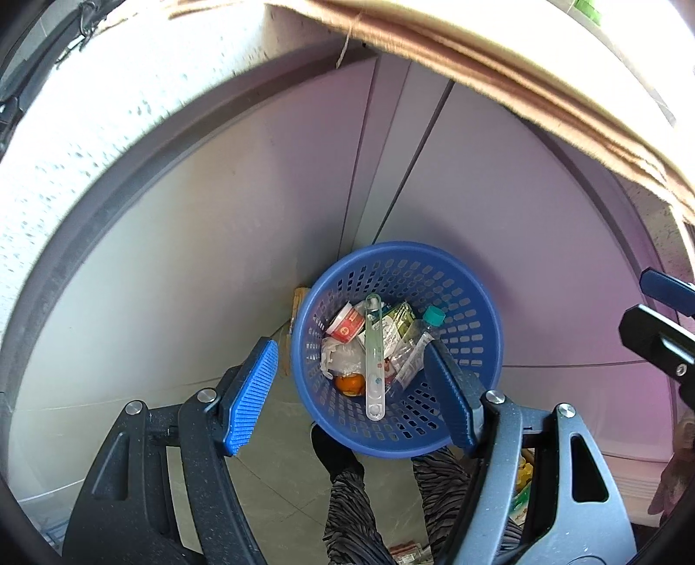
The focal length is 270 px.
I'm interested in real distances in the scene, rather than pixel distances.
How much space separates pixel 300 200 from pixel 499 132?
0.681 feet

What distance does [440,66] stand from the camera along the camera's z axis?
0.087 metres

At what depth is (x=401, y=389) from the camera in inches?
18.00

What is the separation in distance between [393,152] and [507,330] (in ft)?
1.077

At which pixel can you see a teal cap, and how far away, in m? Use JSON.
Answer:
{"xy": [433, 315], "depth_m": 0.403}

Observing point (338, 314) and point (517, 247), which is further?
point (338, 314)

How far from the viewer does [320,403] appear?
27.6 cm

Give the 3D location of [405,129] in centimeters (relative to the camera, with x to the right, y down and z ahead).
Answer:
(6.5, -16.5, 26.8)

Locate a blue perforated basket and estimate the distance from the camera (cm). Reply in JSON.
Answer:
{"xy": [469, 304], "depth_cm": 33.5}

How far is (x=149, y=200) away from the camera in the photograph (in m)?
0.116

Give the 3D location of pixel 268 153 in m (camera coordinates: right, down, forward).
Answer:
(-0.058, -0.087, 0.173)

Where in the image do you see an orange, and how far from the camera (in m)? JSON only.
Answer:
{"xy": [349, 384], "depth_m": 0.445}

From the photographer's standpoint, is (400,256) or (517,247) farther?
(400,256)

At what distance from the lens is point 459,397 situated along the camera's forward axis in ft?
0.242

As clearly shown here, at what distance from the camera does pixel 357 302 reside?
1.588 feet

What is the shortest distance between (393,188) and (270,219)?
7.68 inches

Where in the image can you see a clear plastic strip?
(373, 360)

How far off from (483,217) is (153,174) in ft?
1.011

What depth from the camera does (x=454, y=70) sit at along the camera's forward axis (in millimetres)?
87

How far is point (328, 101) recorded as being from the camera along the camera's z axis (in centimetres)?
17.1

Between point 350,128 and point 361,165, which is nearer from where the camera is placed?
point 350,128
